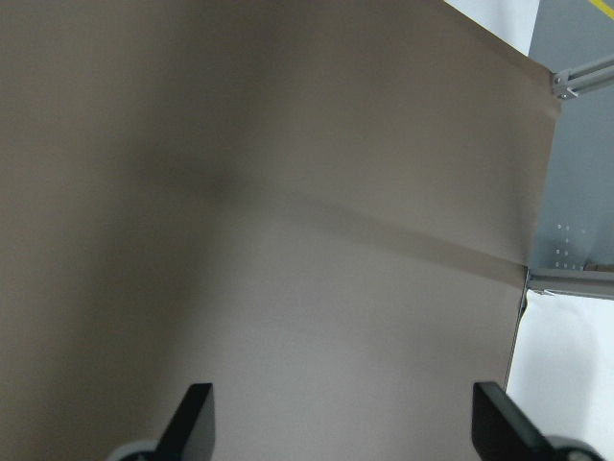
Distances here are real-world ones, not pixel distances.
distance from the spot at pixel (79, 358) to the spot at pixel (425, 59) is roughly 50.4cm
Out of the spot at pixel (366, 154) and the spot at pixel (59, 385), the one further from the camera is the spot at pixel (366, 154).
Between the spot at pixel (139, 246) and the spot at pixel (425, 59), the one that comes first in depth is the spot at pixel (139, 246).
